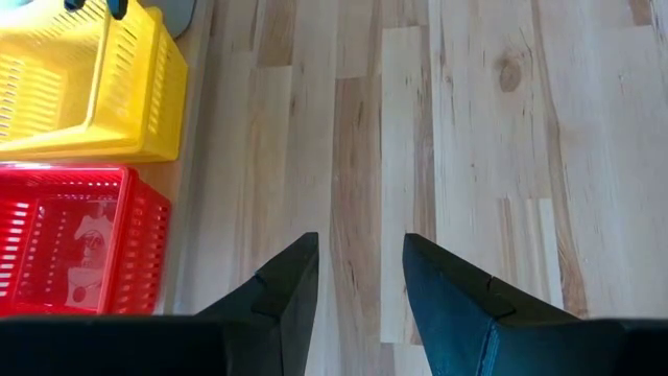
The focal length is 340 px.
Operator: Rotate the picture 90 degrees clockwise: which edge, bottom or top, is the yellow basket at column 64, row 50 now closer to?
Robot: Top
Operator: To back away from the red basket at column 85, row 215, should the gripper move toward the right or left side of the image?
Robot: Right
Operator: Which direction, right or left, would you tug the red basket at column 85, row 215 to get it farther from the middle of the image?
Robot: Left
